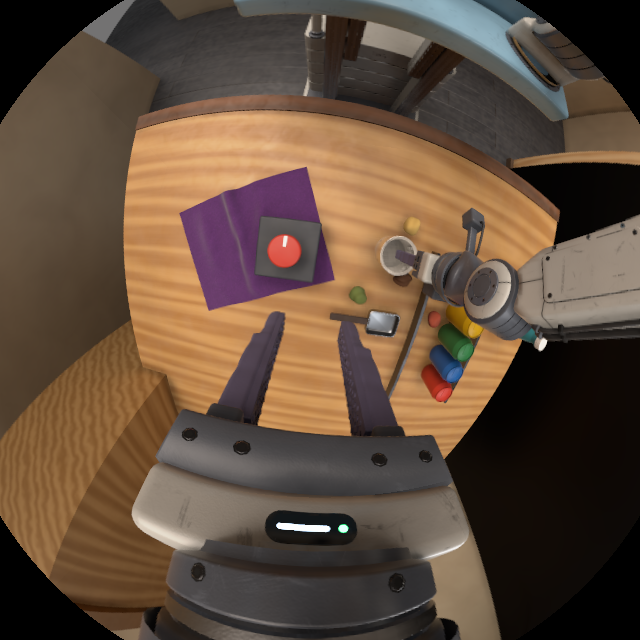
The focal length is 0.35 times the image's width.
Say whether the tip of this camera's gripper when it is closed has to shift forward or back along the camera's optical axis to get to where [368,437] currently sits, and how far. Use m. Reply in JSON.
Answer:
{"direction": "back", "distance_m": 0.108}

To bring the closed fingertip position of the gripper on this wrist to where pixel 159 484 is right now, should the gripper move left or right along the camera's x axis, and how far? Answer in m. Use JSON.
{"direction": "left", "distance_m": 0.030}

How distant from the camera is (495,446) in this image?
0.869m

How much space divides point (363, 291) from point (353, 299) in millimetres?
26

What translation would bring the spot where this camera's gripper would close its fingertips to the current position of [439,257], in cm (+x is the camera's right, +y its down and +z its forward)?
(16.0, -8.6, 8.8)

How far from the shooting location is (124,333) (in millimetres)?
681

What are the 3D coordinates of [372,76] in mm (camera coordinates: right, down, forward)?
(201, -934, 484)

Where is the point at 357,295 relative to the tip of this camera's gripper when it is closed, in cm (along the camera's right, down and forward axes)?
(8.0, -5.4, 27.5)

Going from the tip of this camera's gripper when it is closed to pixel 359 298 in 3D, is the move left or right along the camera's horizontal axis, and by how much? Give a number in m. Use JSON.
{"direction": "right", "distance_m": 0.085}

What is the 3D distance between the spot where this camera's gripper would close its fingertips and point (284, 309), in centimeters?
32.6

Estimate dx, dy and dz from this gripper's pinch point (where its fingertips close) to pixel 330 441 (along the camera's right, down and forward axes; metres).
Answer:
(0.009, 0.029, -0.111)

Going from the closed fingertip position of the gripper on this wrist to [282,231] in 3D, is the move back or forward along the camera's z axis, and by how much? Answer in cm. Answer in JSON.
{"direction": "forward", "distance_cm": 19.8}

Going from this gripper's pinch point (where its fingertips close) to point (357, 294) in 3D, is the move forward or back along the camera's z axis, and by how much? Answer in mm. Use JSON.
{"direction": "forward", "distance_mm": 275}

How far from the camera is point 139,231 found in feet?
1.299

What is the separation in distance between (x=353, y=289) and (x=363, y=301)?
0.032 m

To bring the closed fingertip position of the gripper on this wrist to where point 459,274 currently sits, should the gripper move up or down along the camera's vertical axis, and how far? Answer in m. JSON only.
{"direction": "up", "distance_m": 0.055}

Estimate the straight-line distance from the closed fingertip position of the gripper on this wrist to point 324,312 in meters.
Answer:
0.321

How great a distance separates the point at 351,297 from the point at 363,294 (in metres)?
0.025

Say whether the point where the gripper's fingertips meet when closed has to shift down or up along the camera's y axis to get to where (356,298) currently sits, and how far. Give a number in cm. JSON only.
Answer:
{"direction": "up", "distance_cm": 4.8}

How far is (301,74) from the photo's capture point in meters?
0.740
